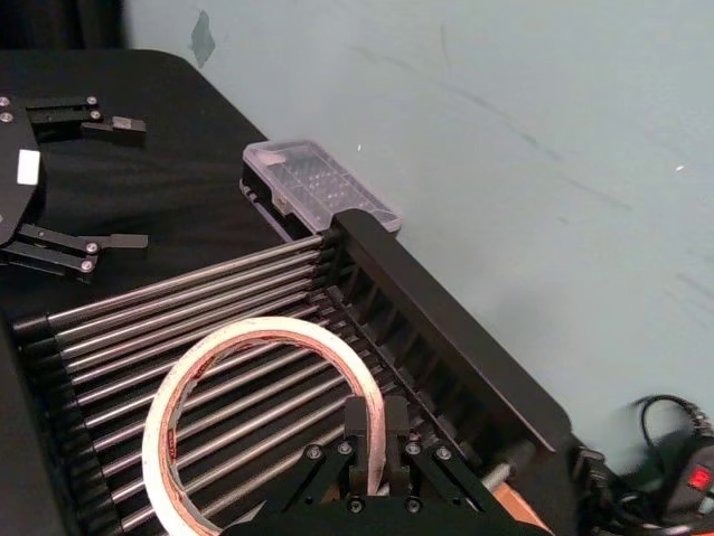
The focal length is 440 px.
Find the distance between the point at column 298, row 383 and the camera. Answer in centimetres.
32 cm from the camera.
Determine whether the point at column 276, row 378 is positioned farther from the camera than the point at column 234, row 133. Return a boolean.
False
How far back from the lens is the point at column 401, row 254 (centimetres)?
Depth: 32 cm.
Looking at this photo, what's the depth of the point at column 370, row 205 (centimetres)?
Close to 43 cm.
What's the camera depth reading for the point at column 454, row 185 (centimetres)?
37 cm.
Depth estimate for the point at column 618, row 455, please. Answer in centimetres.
Looks like 33 cm.
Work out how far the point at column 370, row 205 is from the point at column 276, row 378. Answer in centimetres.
Roughly 19 cm.
